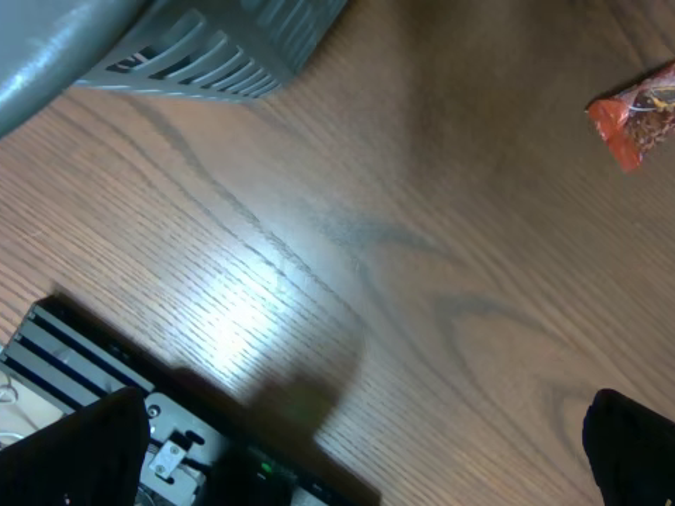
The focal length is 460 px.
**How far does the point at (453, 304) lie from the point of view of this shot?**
33.4cm

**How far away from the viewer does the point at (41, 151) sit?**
33.8cm

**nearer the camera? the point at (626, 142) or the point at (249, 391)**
the point at (626, 142)

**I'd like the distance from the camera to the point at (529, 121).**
30.9cm

